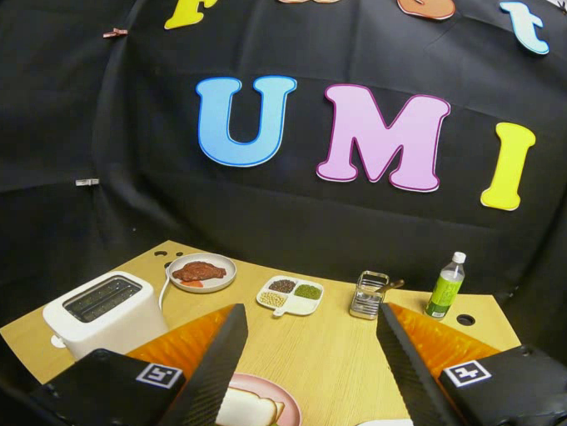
depth from camera for the metal holder at pixel (369, 294)
I need it in inches. Estimated at 23.4in.
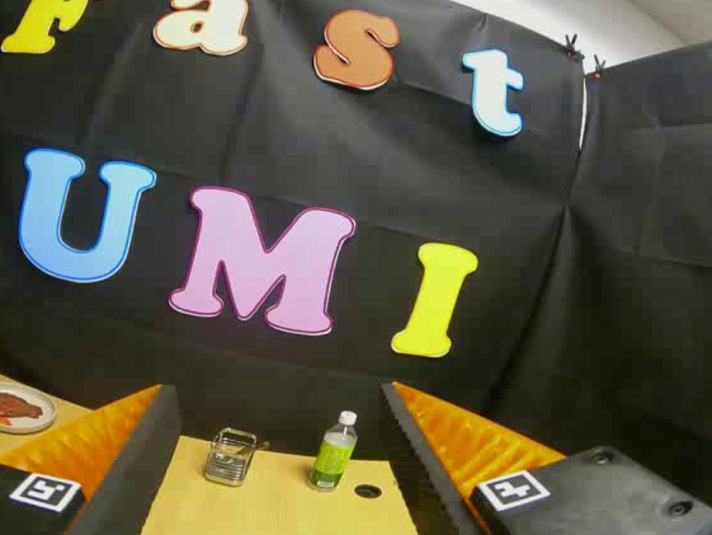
depth from camera for pixel (267, 4)
I need it in inches. Estimated at 30.3in.
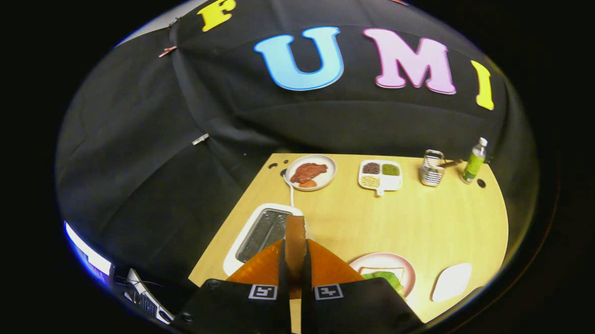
depth from camera for the wooden counter at pixel (425, 225)
I need it in inches. Estimated at 13.5in.
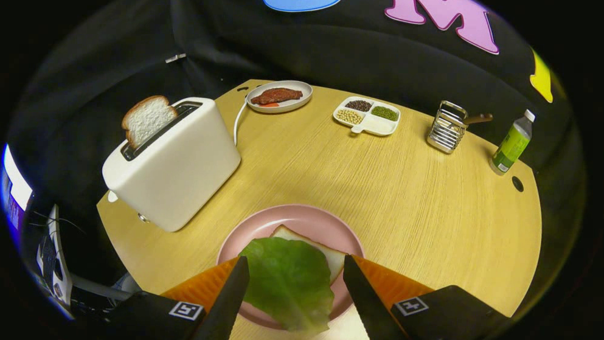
depth from camera for the pink plate at pixel (297, 219)
I need it in inches. Estimated at 11.2in.
